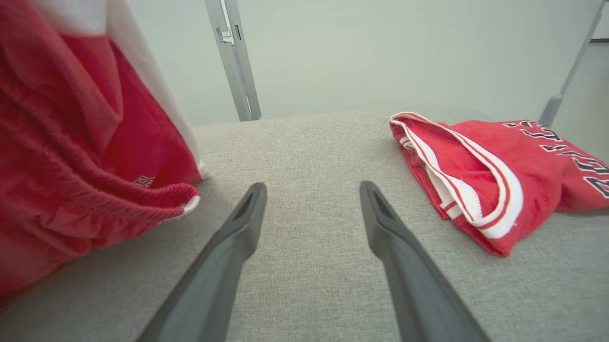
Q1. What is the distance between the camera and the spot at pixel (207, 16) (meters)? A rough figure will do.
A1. roughly 0.56 m

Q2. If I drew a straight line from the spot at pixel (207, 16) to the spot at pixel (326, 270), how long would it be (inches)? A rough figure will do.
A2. roughly 25 in

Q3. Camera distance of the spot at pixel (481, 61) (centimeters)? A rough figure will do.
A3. roughly 65 cm

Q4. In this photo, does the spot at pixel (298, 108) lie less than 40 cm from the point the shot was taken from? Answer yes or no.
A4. no

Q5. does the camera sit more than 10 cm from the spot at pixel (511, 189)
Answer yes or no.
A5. yes

